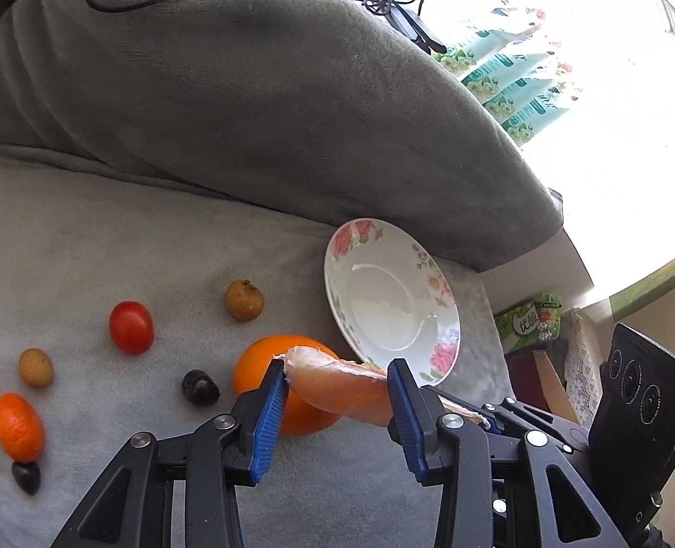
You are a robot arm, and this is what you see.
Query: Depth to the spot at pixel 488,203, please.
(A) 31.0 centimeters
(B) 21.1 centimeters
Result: A
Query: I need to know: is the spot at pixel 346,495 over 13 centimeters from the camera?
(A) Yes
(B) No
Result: A
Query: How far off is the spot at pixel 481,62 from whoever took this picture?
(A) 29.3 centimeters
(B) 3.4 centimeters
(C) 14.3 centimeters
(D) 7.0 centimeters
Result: A
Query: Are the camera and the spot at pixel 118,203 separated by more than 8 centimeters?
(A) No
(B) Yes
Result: B
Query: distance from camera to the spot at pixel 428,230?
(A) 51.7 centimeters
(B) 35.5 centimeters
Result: B
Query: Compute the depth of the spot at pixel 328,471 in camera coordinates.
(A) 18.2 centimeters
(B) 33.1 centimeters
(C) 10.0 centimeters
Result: A
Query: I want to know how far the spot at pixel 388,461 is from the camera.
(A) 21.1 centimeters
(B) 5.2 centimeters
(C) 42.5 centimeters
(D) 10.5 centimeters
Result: A
